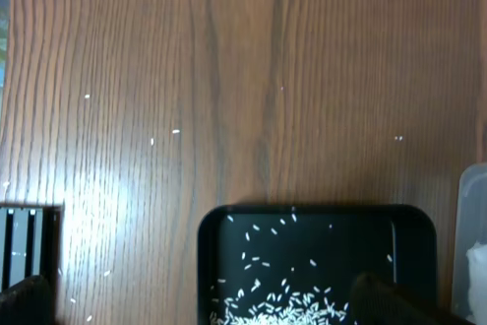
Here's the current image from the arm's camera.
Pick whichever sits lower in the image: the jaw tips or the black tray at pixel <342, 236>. the jaw tips
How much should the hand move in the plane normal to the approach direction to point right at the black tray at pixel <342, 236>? right by 12.7 cm and down by 10.1 cm
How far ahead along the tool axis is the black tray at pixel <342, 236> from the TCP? 16.4 cm
